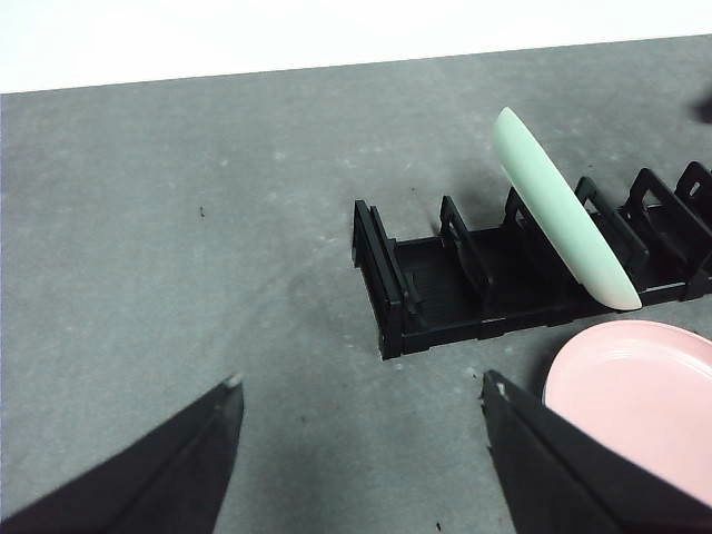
the spot at pixel <171, 498> range from camera ... 87 millimetres
the spot at pixel <121, 209> / the rack seen at <446, 278> distance ... 348 millimetres
the rack seen at <446, 278> z distance from camera ... 483 millimetres
the spot at pixel <343, 197> distance from lens ... 565 millimetres
measured depth of the spot at pixel <402, 227> ... 538 millimetres
dist the spot at pixel <402, 227> to the spot at pixel <366, 405> ... 207 millimetres
